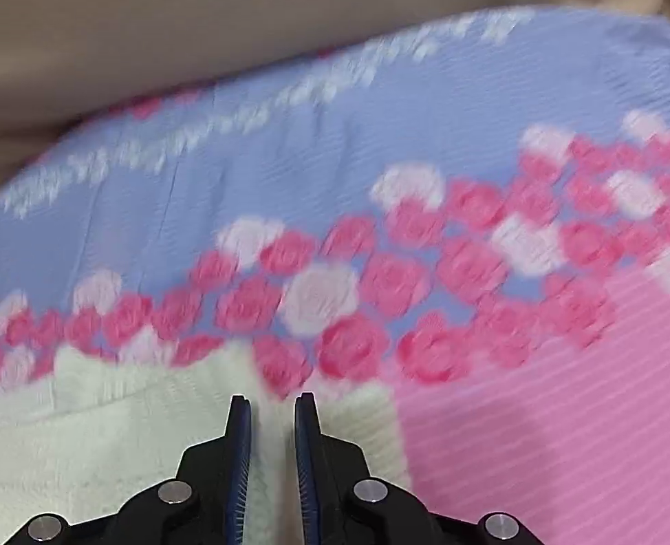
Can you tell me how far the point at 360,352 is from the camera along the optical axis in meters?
0.17

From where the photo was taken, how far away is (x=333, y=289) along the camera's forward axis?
0.19 metres

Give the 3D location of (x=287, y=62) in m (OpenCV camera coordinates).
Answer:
(-0.039, -0.196, 0.360)

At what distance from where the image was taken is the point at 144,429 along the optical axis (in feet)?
0.52

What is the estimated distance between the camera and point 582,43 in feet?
0.81

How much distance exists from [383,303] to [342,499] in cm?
11.3

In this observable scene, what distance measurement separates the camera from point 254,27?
12.89 inches

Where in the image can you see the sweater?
[31,495]

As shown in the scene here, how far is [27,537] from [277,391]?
11.9 centimetres

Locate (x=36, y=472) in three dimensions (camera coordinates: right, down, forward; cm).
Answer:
(-13.5, 9.2, 14.5)

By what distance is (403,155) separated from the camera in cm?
23.7

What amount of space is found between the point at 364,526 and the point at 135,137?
0.37 metres

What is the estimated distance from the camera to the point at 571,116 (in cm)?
23.4

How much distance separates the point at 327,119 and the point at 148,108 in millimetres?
214

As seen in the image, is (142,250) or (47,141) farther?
(47,141)

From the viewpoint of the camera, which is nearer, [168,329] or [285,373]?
[285,373]

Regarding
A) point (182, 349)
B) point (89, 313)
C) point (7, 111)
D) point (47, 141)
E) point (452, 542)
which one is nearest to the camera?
point (452, 542)

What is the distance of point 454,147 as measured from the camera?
0.766ft
